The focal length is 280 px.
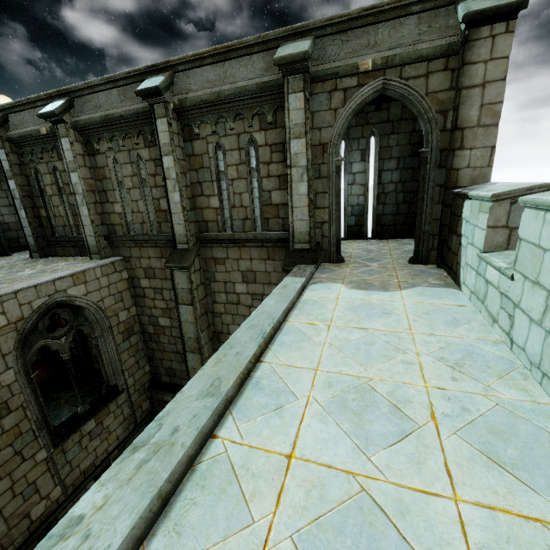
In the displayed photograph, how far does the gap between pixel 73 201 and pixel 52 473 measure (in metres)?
8.47

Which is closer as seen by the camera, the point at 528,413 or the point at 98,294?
the point at 528,413

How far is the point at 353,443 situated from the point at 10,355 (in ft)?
27.8

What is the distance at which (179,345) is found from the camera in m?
10.2

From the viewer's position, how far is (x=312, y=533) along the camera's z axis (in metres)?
1.60

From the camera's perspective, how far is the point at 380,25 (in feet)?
18.3

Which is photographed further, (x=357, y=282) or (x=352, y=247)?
(x=352, y=247)

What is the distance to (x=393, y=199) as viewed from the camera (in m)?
9.24

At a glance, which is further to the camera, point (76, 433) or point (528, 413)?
point (76, 433)

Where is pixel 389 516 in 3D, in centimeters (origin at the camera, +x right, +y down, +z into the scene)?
(69, 145, 165)

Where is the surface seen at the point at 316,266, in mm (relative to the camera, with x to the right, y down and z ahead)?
(1011, -198, 6668)

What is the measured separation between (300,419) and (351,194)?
8.64 meters

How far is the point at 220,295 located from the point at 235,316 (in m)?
0.84

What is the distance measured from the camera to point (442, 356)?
3.10m

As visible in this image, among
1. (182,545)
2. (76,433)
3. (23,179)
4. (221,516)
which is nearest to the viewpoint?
(182,545)

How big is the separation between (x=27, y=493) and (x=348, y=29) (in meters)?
13.5

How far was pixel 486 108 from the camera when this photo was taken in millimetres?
5047

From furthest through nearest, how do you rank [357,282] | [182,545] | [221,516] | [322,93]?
[322,93]
[357,282]
[221,516]
[182,545]

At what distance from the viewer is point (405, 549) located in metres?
1.50

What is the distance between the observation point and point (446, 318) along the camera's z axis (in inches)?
155

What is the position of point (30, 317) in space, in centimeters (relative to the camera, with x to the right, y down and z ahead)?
(-627, 109, 705)

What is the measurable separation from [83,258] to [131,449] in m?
10.2

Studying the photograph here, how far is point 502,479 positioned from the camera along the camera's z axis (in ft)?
5.92
